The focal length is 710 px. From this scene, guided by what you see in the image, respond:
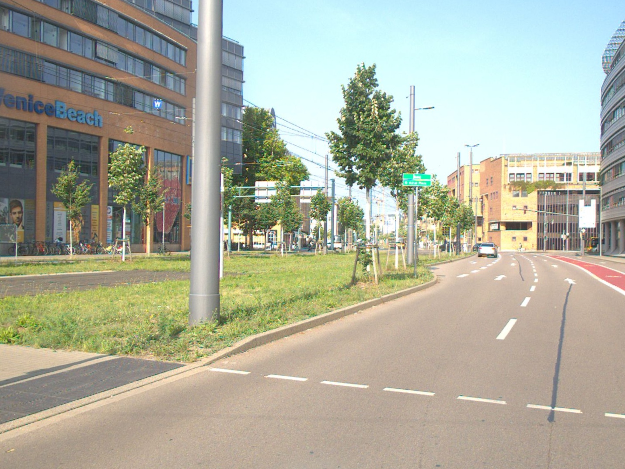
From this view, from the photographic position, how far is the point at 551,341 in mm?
10782

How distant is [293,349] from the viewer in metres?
9.50

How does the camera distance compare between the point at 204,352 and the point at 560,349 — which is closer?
the point at 204,352

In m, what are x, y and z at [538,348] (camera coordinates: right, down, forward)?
(3.24, 1.56, 10.06)

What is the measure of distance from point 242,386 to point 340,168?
1340 centimetres

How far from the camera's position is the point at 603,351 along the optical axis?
1002 centimetres

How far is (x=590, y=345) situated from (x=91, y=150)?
200 feet

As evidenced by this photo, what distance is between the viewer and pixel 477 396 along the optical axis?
23.0ft

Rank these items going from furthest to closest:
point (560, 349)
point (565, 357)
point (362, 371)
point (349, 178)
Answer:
1. point (349, 178)
2. point (560, 349)
3. point (565, 357)
4. point (362, 371)

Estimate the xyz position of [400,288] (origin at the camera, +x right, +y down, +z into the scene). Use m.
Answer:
(2.36, 1.38, 18.74)

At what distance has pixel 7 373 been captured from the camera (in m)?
7.44

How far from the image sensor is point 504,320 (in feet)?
43.7

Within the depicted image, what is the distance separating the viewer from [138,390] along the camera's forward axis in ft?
22.4

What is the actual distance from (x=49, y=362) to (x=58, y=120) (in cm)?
5754

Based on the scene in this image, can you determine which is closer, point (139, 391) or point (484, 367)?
point (139, 391)

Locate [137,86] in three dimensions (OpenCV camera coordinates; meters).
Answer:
(-17.55, -14.17, 71.40)

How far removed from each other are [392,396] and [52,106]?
59.6 metres

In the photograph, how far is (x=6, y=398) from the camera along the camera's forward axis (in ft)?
20.7

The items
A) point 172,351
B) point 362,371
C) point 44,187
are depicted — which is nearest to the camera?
point 362,371

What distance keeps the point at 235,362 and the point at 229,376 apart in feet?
2.58

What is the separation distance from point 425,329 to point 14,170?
5306 cm

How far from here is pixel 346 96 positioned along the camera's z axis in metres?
20.2

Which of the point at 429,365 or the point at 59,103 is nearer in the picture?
the point at 429,365
